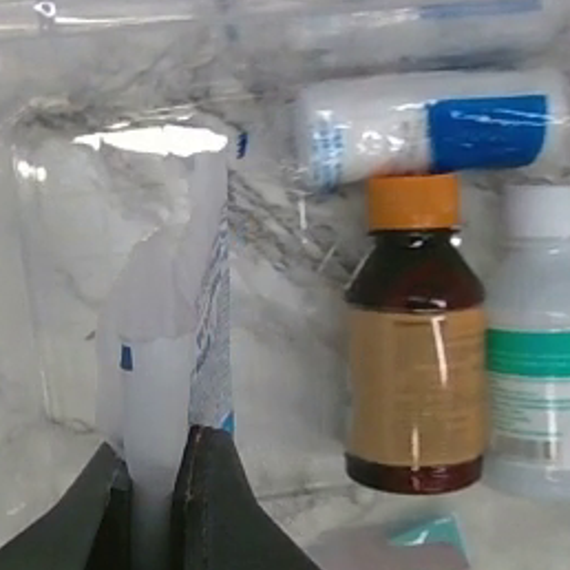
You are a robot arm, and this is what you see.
Please estimate the real-world length of the brown bottle at (414, 297), taking its longest visible dimension. Answer in inches. Round it.
4 in
Compute the norm of the vector from the brown bottle at (414, 297) to the orange cap at (405, 202). Answer in inches. Round it.
1 in
Width of the brown bottle at (414, 297) greater than 4 in?
no
